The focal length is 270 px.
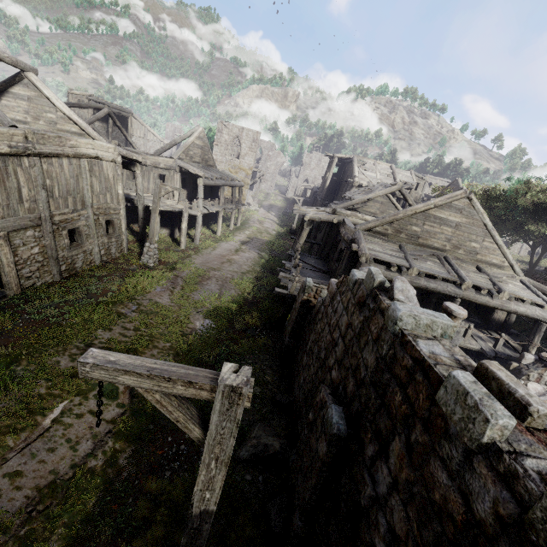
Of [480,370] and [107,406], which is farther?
[107,406]

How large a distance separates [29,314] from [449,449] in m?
12.3

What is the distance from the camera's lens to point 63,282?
11.9 metres

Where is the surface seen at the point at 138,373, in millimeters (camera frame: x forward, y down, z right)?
(2453, 901, -1207)

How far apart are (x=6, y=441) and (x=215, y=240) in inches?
785

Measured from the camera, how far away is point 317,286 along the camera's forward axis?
913cm

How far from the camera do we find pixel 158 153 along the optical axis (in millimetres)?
23438

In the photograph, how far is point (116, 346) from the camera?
29.5 ft

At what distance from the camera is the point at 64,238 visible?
11953mm

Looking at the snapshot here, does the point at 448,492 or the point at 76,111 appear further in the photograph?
the point at 76,111

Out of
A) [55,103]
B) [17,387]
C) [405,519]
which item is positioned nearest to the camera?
[405,519]

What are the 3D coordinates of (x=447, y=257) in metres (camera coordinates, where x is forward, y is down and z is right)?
(13.31, -0.77, 8.47)

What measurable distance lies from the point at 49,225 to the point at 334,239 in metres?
15.0

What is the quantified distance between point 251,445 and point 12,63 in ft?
62.7

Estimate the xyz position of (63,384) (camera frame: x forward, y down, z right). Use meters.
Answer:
(7.11, 2.88, -5.46)

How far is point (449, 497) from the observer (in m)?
2.25

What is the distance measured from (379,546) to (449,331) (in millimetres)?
2582

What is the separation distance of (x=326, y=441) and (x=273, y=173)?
64.2m

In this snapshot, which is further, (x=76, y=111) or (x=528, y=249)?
(x=528, y=249)

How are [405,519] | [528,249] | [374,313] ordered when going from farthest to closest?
1. [528,249]
2. [374,313]
3. [405,519]

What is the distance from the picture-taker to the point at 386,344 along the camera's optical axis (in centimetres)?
374

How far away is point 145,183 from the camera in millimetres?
21766

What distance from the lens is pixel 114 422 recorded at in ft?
21.7
